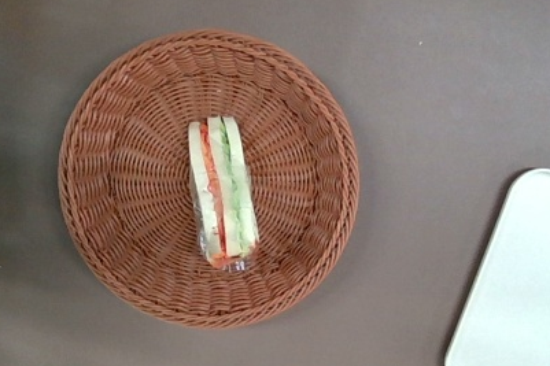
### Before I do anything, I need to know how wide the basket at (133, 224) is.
It's about 29.4cm across.

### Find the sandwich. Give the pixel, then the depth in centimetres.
(221, 189), 48.7cm

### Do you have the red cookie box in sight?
no

